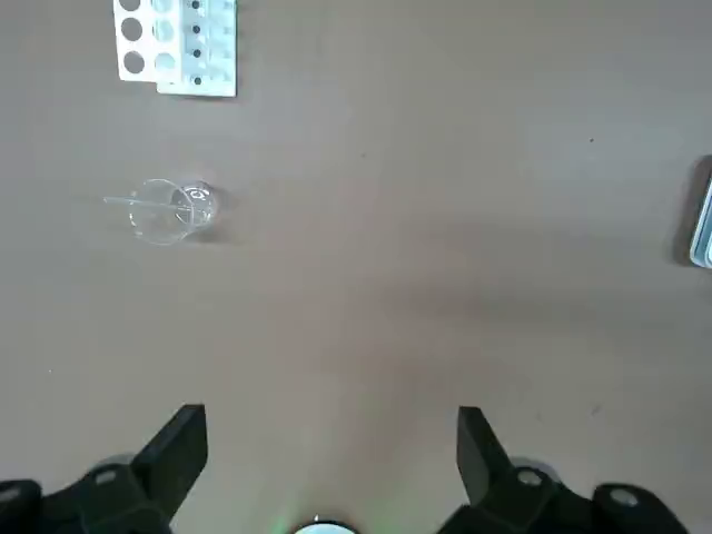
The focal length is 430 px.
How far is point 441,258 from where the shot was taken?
60.3 centimetres

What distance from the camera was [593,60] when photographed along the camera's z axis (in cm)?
53.8

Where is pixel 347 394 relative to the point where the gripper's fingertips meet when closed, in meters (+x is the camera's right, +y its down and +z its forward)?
(-0.007, 0.134, 0.501)

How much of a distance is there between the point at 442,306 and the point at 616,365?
27.8cm

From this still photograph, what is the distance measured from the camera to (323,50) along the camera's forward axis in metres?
0.544

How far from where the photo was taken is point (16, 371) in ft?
2.179

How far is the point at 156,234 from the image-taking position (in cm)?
60.7

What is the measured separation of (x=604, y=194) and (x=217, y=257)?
0.539 meters

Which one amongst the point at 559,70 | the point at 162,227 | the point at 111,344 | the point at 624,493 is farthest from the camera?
the point at 111,344

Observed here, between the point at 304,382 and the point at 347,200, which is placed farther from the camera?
the point at 304,382

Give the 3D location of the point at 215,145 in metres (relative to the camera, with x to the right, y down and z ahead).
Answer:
(-0.191, -0.171, 0.576)

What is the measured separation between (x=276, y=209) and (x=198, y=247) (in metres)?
0.125

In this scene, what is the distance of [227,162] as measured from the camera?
1.907 feet

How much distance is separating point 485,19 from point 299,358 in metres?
0.519

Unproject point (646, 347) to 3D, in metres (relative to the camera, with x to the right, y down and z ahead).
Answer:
(0.423, 0.109, 0.626)

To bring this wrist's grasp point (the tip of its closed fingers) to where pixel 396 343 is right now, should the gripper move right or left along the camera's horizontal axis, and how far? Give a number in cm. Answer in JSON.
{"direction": "right", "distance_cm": 6.5}

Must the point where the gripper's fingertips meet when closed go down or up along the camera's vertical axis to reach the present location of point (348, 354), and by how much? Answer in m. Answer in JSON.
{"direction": "down", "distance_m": 0.070}

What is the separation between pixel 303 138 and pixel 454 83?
0.679 feet

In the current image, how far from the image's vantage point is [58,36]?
1.804ft

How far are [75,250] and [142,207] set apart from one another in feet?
0.407

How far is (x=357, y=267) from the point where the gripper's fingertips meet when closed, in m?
0.457

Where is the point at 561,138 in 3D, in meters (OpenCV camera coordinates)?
(0.266, -0.176, 0.561)

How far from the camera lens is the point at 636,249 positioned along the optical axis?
0.593 meters

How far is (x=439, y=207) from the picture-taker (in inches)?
23.11

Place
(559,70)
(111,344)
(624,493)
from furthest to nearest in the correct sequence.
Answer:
(111,344) → (559,70) → (624,493)

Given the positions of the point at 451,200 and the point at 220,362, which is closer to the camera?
the point at 451,200

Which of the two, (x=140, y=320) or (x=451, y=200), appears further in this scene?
(x=140, y=320)
